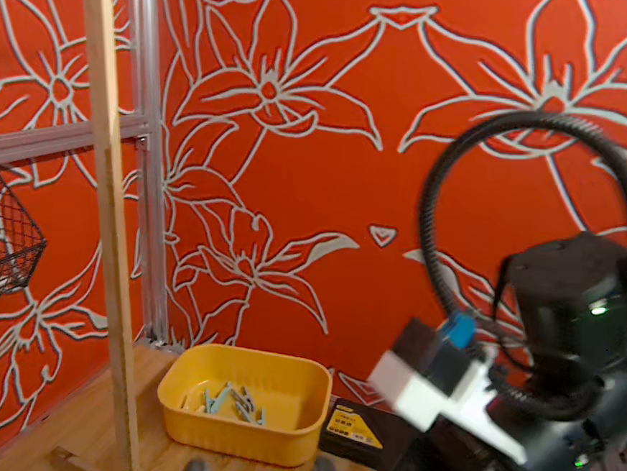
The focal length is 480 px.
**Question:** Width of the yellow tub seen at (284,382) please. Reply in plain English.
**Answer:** roughly 16.5 centimetres

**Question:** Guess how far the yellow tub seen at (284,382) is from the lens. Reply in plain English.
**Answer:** 78.5 centimetres from the camera.

